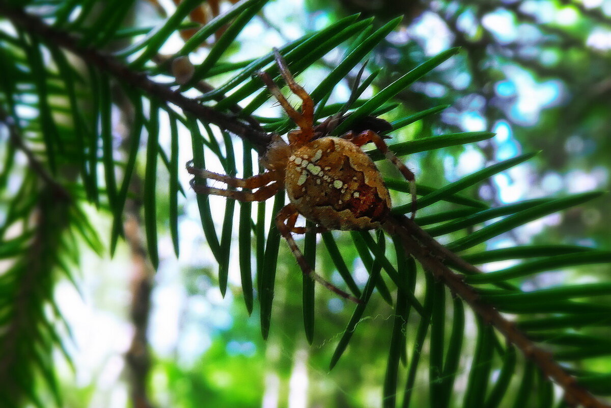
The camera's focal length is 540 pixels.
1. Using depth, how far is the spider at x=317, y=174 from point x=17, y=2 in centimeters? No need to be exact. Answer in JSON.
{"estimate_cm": 4}
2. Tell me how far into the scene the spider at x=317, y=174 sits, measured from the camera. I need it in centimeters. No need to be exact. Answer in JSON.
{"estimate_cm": 6}
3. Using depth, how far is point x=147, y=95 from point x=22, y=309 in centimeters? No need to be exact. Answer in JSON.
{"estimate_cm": 4}
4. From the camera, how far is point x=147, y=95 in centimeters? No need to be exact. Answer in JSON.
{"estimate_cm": 5}
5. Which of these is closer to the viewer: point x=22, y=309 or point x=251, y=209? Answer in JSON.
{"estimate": "point x=251, y=209"}
